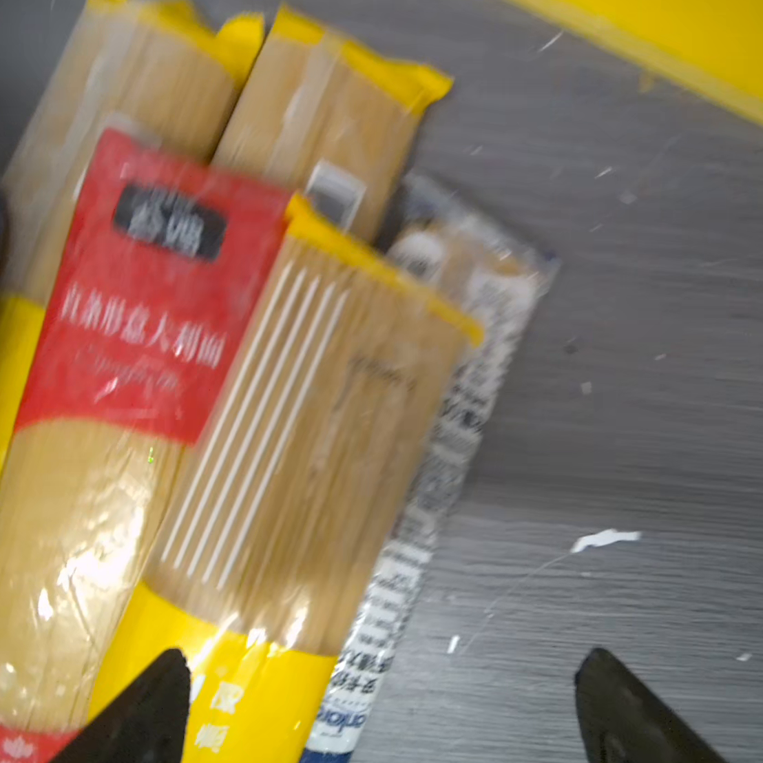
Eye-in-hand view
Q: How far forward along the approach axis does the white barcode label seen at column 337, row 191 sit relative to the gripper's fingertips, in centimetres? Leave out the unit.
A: 17.1
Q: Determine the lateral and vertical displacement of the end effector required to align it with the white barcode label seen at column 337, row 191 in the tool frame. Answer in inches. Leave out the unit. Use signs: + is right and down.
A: [-0.9, -2.9]
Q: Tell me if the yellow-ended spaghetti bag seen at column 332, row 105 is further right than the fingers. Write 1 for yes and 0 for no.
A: 0
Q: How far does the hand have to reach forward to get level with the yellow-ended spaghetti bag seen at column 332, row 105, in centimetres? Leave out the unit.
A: 18.6
